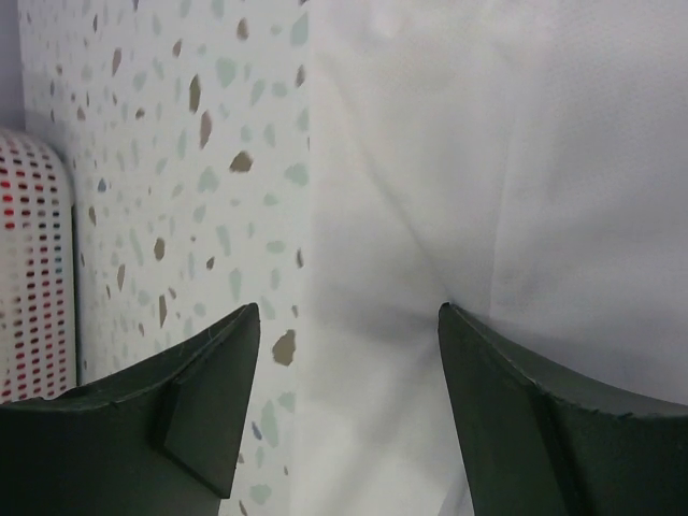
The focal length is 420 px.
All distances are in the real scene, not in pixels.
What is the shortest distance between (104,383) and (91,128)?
13.93 inches

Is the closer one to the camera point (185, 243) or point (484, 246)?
point (484, 246)

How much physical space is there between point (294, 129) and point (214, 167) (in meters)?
0.069

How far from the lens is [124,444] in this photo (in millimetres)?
62

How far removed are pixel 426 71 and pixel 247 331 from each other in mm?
108

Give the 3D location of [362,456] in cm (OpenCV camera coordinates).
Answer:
(0.5, 8.6, 19.0)

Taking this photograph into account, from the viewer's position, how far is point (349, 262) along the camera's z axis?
18.3cm

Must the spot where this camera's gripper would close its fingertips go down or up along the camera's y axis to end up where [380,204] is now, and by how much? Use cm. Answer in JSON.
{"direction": "up", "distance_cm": 4.2}

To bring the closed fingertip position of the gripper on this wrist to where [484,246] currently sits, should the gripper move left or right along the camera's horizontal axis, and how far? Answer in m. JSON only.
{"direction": "right", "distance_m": 0.046}

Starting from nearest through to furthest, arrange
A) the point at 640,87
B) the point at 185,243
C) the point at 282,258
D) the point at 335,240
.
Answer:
the point at 640,87
the point at 335,240
the point at 282,258
the point at 185,243

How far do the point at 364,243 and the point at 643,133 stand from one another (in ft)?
0.330

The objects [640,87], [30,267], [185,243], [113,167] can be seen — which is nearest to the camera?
[640,87]

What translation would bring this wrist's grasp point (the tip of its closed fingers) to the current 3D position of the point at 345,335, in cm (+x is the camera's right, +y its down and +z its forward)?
(-0.2, 1.4, 4.0)

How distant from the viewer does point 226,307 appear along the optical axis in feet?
0.820

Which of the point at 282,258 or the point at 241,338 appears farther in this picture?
the point at 282,258

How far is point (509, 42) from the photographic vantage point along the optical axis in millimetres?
129

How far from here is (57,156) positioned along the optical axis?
1.375ft

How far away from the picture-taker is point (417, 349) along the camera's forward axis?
0.165 metres

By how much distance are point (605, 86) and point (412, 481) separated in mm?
156

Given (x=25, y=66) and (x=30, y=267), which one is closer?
(x=30, y=267)

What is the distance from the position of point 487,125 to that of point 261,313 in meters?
0.148

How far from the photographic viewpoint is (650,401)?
0.070m

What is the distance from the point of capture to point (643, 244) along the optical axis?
113 millimetres

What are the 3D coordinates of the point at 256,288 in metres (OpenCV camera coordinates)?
(-0.052, 0.013, 0.228)

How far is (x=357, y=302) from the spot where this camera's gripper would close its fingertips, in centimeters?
3.3

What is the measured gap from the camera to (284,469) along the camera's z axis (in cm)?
23.0

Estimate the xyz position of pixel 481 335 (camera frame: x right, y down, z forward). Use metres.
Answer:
(0.034, 0.019, 0.111)
